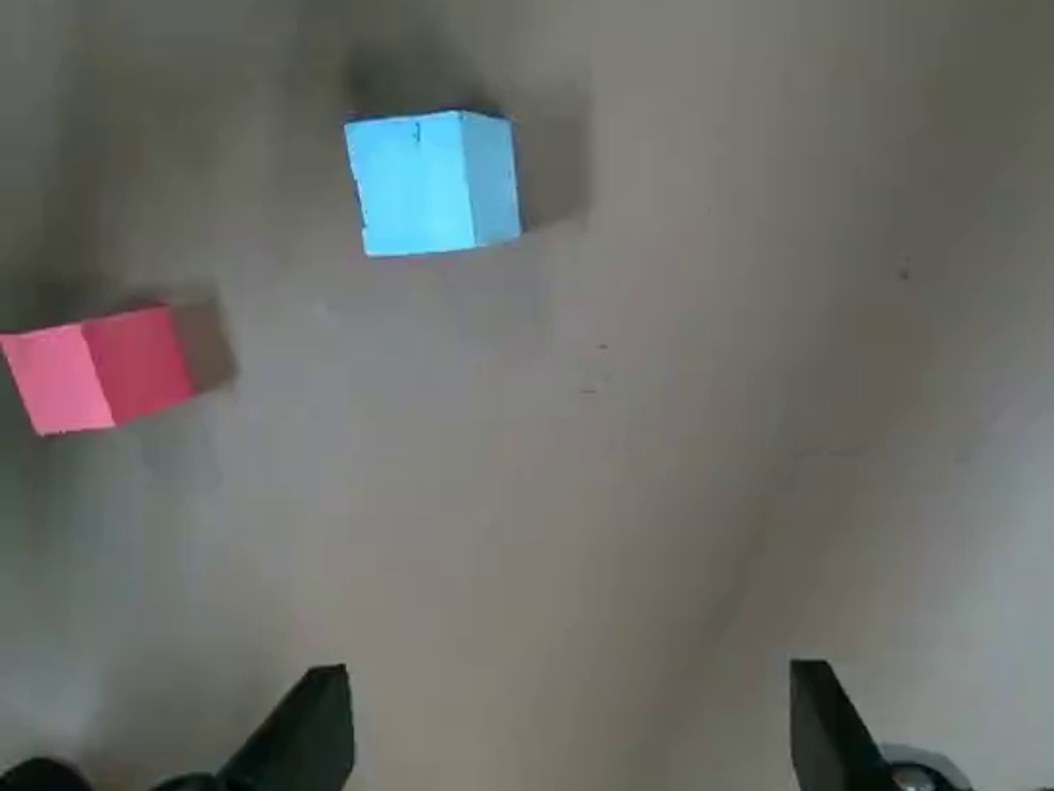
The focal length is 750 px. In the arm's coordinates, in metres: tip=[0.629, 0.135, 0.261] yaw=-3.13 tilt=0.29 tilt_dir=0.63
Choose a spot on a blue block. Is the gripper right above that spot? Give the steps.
Blue block: pixel (433, 172)
Where the gripper would land: (716, 375)
Offset right in the image ~ -0.125 m
Offset up in the image ~ 0.104 m
Image right, in the arm's axes = (cos(yaw), sin(yaw)) = (cos(-3.13), sin(-3.13)) = (-1.000, -0.012)
Image up, in the arm's axes = (-sin(yaw), cos(yaw)) = (0.012, -1.000)
Move = offset right * image right + offset up * image up = -0.125 * (-1.000, -0.012) + 0.104 * (0.012, -1.000) = (0.126, -0.102) m
New position = tip + move = (0.629, 0.135) + (0.126, -0.102) = (0.755, 0.033) m
Length of the move = sqrt(0.126**2 + (-0.102)**2) = 0.162 m
Lined up (within 0.02 m)? 0.162 >= 0.02, so no
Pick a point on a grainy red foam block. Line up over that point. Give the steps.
Grainy red foam block: pixel (91, 374)
Where the gripper would land: (716, 375)
Offset right in the image ~ -0.344 m
Offset up in the image ~ 0.000 m
Image right, in the arm's axes = (cos(yaw), sin(yaw)) = (cos(-3.13), sin(-3.13)) = (-1.000, -0.012)
Image up, in the arm's axes = (-sin(yaw), cos(yaw)) = (0.012, -1.000)
Move = offset right * image right + offset up * image up = -0.344 * (-1.000, -0.012) + 0.000 * (0.012, -1.000) = (0.344, 0.004) m
New position = tip + move = (0.629, 0.135) + (0.344, 0.004) = (0.973, 0.139) m
Length of the move = sqrt(0.344**2 + 0.004**2) = 0.344 m
Lined up before the move (within 0.02 m)? 0.344 >= 0.02, so no
